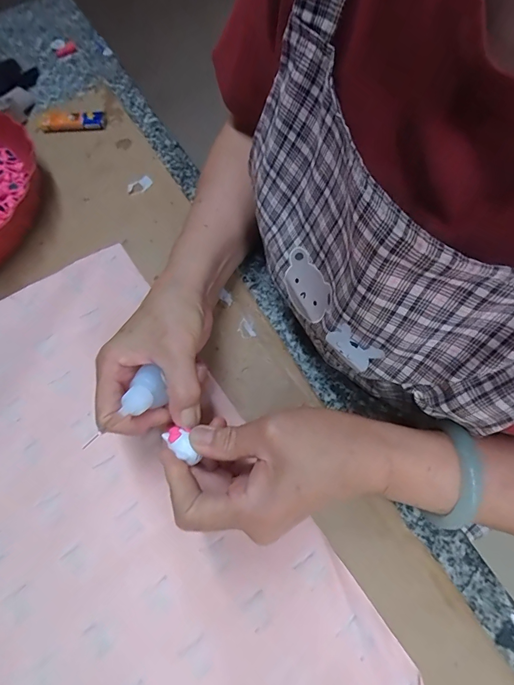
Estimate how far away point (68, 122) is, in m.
0.452
